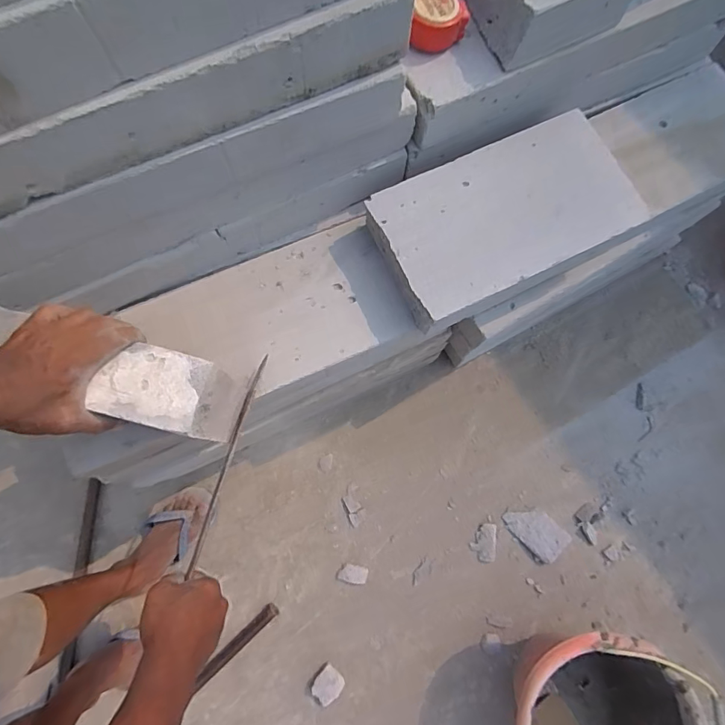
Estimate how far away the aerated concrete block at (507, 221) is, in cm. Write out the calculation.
Opposite edges: (393, 271), (615, 159)
True size: about 36.2 cm
Size in pixels = sqrt((615 - 393)^2 + (271 - 159)^2) = 249 px
Focal length: about 450 px
Distance from the camera = focal length * true size / size in pixels = 450 * 36.2 / 249 = 65.4 cm
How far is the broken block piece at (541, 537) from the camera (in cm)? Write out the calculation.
Opposite edges: (506, 512), (555, 561)
True size: about 14.3 cm
Size in pixels = sqrt((555 - 506)^2 + (561 - 512)^2) = 69 px
Distance from the camera = focal length * true size / size in pixels = 450 * 14.3 / 69 = 93.3 cm
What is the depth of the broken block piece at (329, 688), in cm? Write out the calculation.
Opposite edges: (339, 672), (314, 700)
True size: about 7.2 cm
Size in pixels = sqrt((339 - 314)^2 + (700 - 672)^2) = 38 px
Distance from the camera = focal length * true size / size in pixels = 450 * 7.2 / 38 = 85.3 cm
